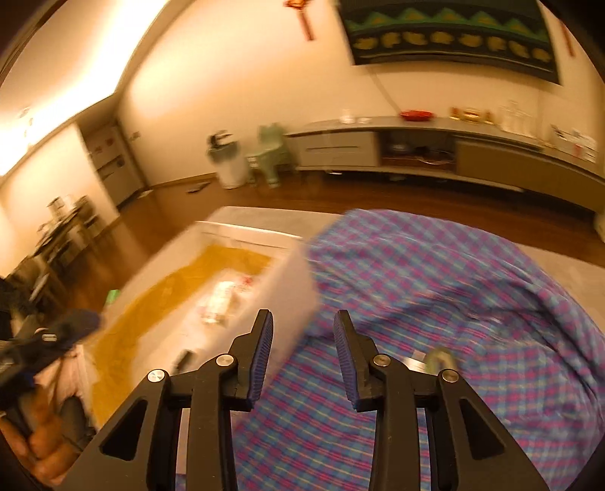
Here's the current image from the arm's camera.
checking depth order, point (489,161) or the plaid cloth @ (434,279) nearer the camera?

The plaid cloth @ (434,279).

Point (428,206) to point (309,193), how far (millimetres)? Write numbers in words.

Eight hundred seventy millimetres.

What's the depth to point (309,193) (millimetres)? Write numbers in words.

One thousand seven hundred one millimetres.

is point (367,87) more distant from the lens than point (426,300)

Yes.

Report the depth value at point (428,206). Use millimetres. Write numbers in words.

One thousand two hundred three millimetres.

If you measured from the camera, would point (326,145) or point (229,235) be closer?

Point (229,235).

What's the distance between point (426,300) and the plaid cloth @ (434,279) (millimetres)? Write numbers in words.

Sixty millimetres.

